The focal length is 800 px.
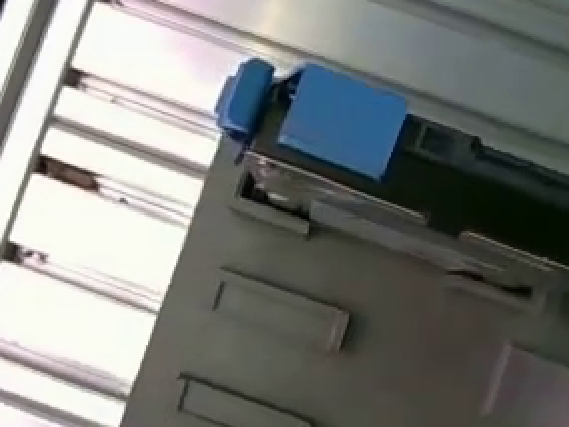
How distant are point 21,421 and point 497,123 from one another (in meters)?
0.242

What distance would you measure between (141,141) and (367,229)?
4.17 inches

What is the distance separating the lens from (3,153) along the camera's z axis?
1.158 feet

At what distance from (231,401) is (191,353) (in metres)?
0.026

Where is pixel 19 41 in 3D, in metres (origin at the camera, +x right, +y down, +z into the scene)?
(-0.115, -0.074, 0.347)

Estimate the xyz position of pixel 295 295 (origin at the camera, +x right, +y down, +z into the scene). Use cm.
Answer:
(0.5, 3.3, 32.3)

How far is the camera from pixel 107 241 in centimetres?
34.3

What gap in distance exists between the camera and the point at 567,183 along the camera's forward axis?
0.616 ft

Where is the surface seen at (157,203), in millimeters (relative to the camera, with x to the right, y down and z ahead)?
(-55, -4, 347)

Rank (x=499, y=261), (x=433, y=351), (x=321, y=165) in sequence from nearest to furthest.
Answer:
(x=321, y=165)
(x=499, y=261)
(x=433, y=351)

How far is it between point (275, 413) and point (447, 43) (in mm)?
174

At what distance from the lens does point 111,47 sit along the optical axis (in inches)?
13.67

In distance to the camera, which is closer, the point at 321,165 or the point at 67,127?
the point at 321,165

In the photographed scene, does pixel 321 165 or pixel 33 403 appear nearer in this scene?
pixel 321 165

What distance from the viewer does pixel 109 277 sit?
34.4cm

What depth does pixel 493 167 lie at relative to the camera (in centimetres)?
18.8

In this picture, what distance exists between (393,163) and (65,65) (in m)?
0.208

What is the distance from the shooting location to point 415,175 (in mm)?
187

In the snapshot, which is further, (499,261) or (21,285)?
(21,285)

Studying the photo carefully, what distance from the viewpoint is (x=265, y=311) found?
326 mm

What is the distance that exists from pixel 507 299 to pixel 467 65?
0.102 meters

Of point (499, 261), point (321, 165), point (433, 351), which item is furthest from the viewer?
point (433, 351)

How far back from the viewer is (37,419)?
0.341 m
